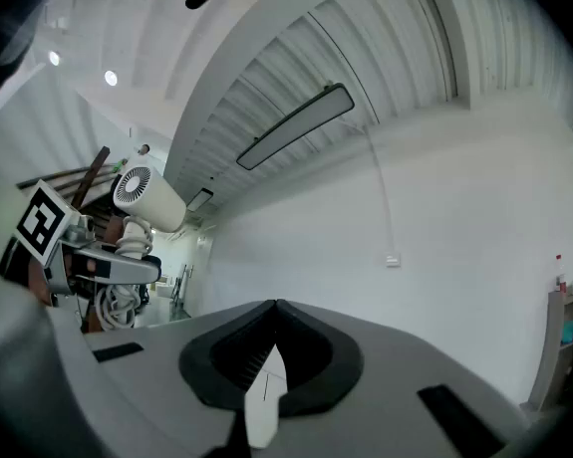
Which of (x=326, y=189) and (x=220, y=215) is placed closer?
(x=326, y=189)

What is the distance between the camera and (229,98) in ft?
3.536

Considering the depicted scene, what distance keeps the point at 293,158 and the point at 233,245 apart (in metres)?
1.519

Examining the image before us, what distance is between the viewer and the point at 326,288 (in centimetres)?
104.8

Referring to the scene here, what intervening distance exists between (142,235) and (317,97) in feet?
3.653

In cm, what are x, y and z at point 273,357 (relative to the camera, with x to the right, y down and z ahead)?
(-10.6, 118.9, 112.9)

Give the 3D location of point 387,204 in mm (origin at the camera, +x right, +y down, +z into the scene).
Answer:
(691, -168, 931)

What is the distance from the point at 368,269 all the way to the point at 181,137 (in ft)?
7.081

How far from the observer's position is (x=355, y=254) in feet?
3.242

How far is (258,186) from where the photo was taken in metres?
2.298

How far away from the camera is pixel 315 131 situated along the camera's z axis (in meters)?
1.382

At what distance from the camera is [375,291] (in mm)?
817

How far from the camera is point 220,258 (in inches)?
95.14

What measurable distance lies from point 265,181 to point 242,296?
1629 mm

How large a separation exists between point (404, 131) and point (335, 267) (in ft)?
4.079

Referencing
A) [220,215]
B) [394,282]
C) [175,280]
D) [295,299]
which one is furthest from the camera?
[175,280]

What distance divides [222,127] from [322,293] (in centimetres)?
188.9

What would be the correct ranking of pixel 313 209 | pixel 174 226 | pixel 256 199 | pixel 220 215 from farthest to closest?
pixel 220 215
pixel 256 199
pixel 313 209
pixel 174 226

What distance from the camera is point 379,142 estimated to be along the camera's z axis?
1.088 m

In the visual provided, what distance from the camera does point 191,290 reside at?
9.979ft

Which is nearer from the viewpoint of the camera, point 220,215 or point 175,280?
point 220,215

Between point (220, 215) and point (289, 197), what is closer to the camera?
point (289, 197)

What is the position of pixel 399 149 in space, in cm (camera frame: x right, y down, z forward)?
(88.0, -61.5, 95.2)
